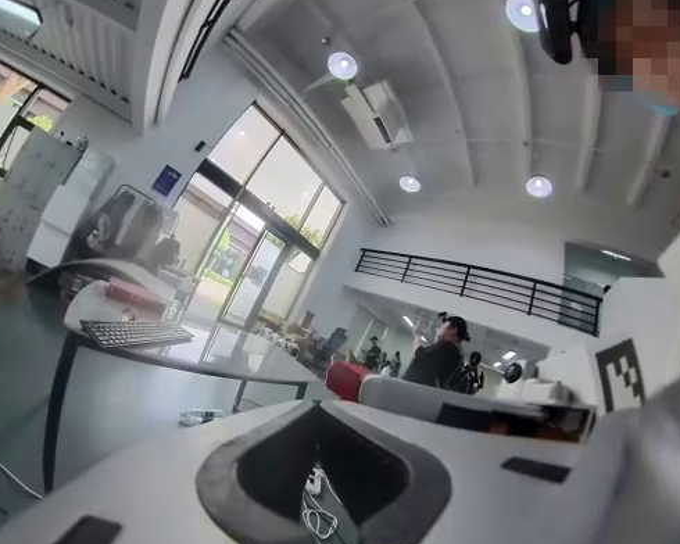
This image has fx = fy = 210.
What's the distance to point [408, 153] from the camera position (metres)? A rough figure will do.
5.2
Which lies at a shorter distance from the camera: point [226, 269] or point [146, 278]?
point [146, 278]
Is point [217, 192] nearer the camera than point [217, 343], or is it the reverse?
point [217, 343]
am i right that point [318, 113] is further from camera than point [389, 199]
No
